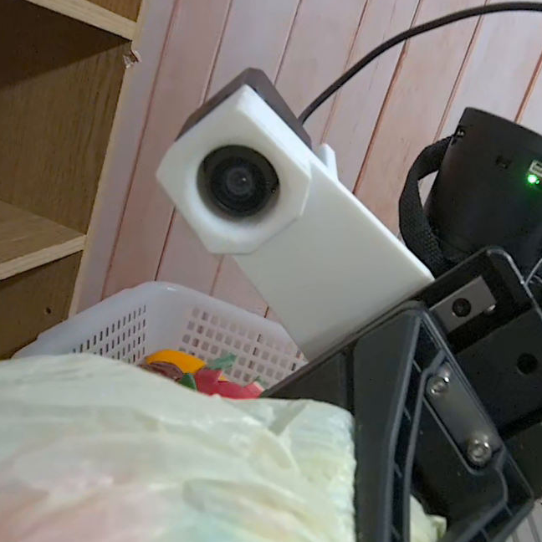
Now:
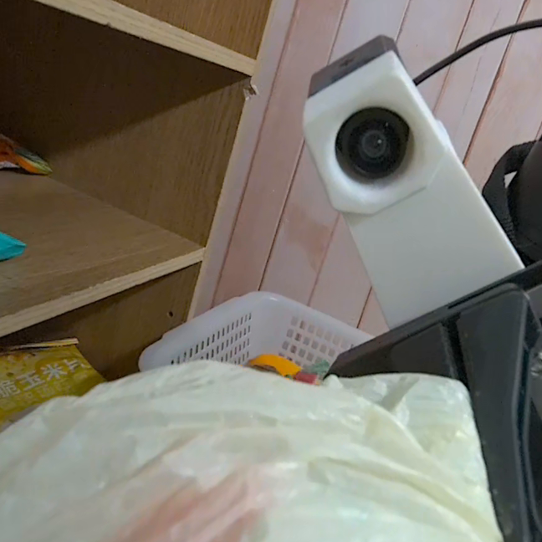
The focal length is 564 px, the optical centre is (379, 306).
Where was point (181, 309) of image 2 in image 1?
[61, 305]
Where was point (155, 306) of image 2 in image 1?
[28, 303]
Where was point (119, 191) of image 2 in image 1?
out of view
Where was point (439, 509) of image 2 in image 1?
moved
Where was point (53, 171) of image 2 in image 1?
out of view
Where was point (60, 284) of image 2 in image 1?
out of view
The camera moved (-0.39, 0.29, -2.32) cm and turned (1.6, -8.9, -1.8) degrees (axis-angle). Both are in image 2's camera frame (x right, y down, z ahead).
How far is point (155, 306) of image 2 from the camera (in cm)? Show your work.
Match in image 1: (28, 303)
Lens distortion: small
With the camera's turn undone = (28, 303) rotated by (-1.6, 8.9, 1.8) degrees = (140, 310)
Shift in x = 140 − 155 = -15 px
Pixels from centre = 140 − 379 = -239 px
Depth = (focal length × move right − pixels from centre × move ahead) / shift = (564 × (-0.39) − (-239) × (-2.32)) / (-15) = (-219.96 − 554.48) / (-15) = -774.44 / (-15) = 51.6 cm
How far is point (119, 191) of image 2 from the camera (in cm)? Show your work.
Match in image 1: out of view, so can't triangulate
Estimated depth ≈ 49.0 cm
